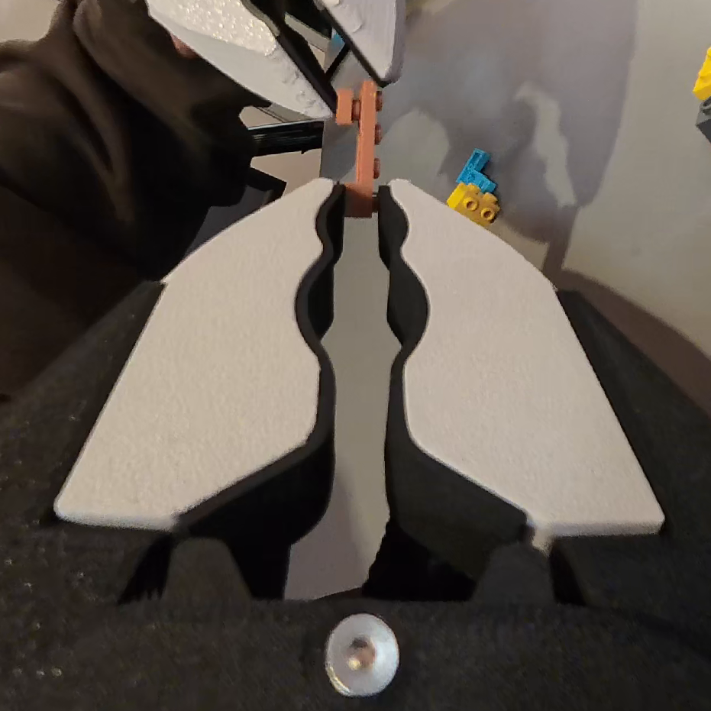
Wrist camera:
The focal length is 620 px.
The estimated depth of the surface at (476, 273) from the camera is 99 mm.
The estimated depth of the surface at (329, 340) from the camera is 312 mm.
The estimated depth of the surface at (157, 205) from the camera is 362 mm.
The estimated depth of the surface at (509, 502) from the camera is 70 mm.
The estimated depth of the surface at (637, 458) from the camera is 75 mm.
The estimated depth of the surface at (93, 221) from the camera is 350 mm.
